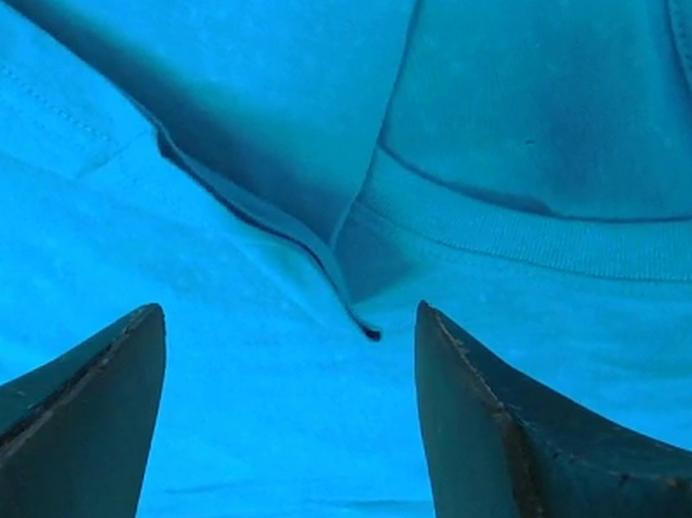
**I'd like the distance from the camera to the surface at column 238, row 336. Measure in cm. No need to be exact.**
22 cm or so.

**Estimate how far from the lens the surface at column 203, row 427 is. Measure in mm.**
Depth: 236 mm.

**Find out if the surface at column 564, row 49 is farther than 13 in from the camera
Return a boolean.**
false

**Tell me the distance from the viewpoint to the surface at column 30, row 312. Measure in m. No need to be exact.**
The depth is 0.22 m.

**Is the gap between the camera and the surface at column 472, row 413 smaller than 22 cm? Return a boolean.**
true

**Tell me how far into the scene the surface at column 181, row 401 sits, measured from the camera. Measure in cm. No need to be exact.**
That's 23 cm.

